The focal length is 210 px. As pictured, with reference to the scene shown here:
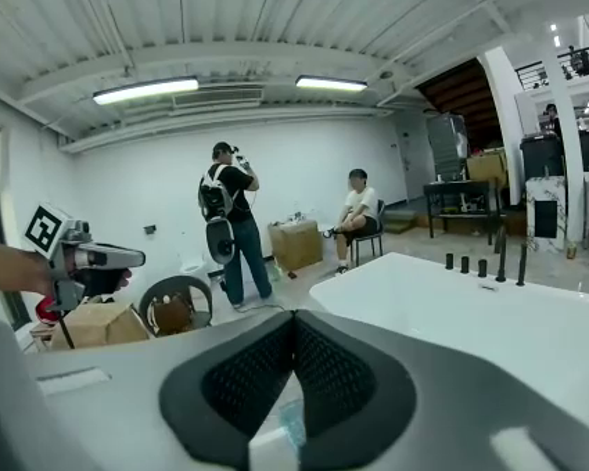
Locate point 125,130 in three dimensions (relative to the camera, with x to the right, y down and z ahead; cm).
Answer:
(-242.9, -141.7, 223.3)

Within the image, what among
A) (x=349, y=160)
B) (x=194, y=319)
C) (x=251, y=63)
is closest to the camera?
(x=194, y=319)

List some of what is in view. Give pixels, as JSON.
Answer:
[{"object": "mat", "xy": [290, 424]}]

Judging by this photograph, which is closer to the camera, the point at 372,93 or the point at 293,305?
the point at 293,305

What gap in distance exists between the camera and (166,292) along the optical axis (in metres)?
1.54

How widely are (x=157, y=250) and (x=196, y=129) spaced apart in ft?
7.01

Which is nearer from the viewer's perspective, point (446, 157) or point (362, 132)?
point (446, 157)

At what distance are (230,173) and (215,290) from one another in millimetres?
1868

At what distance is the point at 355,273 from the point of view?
1.37m

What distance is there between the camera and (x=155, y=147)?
9.392 ft

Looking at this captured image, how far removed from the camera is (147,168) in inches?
112.94

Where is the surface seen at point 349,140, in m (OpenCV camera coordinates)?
(1.230, -2.067, 4.177)

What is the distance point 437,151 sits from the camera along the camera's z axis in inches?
121.41

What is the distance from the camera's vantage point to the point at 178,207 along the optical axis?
10.314ft

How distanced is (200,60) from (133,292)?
3.21 meters

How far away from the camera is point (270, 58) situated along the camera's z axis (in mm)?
1846

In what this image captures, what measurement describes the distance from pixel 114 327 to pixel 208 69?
2.85 meters

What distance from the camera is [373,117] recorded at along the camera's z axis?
432.9 cm
